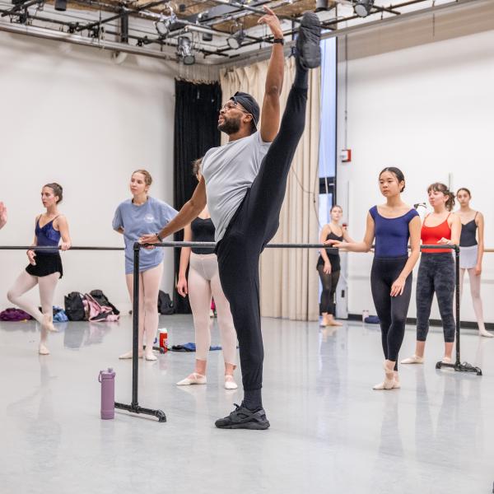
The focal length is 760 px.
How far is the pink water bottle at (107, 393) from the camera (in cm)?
384.6
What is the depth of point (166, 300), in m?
10.727
